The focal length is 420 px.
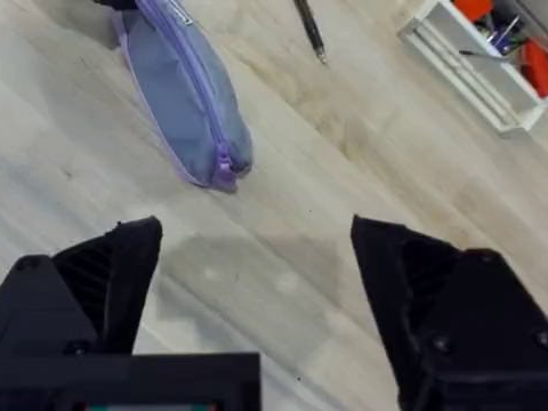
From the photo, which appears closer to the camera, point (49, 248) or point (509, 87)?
point (49, 248)

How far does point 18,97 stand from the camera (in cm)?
40.3

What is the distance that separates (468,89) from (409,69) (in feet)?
0.246

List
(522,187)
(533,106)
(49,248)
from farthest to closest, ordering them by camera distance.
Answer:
(522,187)
(533,106)
(49,248)

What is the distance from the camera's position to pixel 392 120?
1.612 feet

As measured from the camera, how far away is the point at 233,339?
1.460ft

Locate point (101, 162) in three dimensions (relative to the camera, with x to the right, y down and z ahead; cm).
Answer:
(-17.7, -4.4, 41.9)

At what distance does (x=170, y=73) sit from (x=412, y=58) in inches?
11.65

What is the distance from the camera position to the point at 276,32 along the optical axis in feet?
1.520

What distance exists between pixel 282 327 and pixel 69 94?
33.1 centimetres

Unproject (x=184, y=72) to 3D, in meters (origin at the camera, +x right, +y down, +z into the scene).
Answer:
(-0.076, -0.113, 0.349)

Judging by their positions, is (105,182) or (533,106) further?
(533,106)

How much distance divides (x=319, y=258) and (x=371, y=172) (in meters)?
0.115

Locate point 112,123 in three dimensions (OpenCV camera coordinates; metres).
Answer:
(-0.167, -0.084, 0.423)

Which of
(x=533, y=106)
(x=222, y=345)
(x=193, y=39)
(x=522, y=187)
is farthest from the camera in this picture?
(x=522, y=187)

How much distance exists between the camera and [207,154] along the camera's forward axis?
14.59 inches

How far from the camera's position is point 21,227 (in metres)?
0.401

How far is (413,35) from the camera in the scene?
48.6cm

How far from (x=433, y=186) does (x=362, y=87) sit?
5.64 inches

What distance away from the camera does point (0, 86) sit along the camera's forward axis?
1.312 ft

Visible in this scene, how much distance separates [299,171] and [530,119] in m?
0.267

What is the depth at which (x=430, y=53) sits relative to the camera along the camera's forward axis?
1.616ft

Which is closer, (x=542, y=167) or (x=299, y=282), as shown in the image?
(x=299, y=282)
